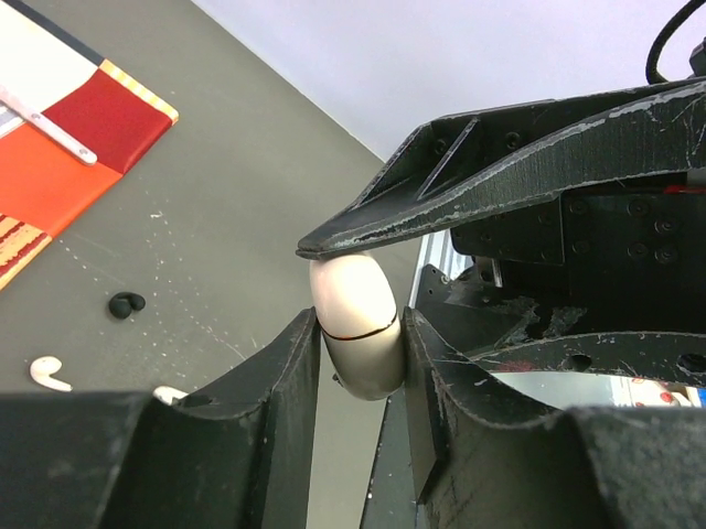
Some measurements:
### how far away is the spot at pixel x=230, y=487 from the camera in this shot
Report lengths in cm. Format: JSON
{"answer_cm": 5.9}

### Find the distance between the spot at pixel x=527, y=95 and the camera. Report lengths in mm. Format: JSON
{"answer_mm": 635}

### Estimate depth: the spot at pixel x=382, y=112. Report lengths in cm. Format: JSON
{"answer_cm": 70.7}

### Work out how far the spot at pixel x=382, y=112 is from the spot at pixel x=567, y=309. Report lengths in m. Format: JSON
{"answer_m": 0.614}

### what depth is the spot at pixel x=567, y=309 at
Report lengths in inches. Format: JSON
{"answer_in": 6.1}

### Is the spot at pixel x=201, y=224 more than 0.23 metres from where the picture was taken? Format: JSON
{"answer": true}

